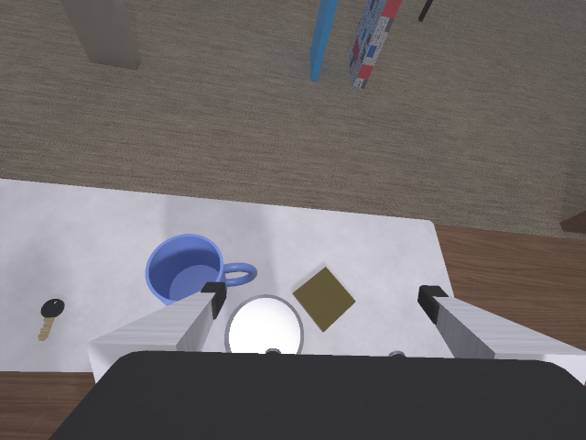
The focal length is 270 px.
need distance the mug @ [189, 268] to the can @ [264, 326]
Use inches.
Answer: Close to 6.8 inches.
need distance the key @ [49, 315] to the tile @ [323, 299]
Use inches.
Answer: Close to 12.5 inches.
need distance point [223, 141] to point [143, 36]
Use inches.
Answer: Close to 39.7 inches.
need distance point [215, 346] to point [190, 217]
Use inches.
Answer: Close to 7.0 inches.
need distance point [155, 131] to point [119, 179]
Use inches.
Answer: Close to 12.5 inches.
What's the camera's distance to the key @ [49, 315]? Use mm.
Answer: About 303 millimetres from the camera.
